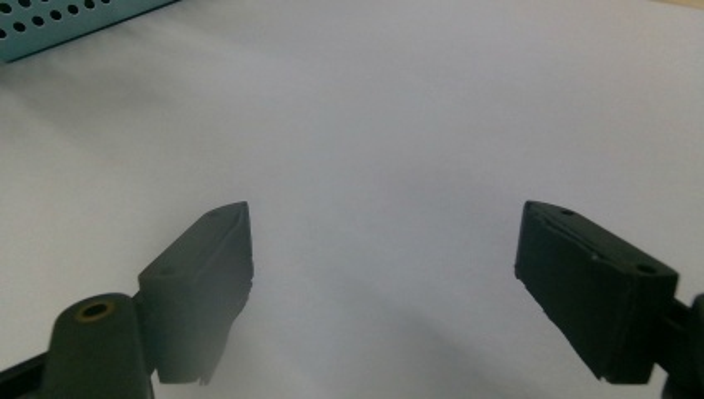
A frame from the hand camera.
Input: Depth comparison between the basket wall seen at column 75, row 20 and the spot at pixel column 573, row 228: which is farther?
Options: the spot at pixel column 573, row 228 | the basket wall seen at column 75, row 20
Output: the basket wall seen at column 75, row 20
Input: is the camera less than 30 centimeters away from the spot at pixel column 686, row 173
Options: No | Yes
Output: Yes
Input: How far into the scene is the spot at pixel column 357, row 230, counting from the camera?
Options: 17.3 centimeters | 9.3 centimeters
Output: 17.3 centimeters
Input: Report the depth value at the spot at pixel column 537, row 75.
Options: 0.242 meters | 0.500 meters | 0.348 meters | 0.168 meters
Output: 0.242 meters
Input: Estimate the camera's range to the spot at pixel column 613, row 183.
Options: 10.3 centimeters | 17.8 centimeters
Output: 17.8 centimeters
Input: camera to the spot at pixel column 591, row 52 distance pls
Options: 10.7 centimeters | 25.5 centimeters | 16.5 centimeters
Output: 25.5 centimeters
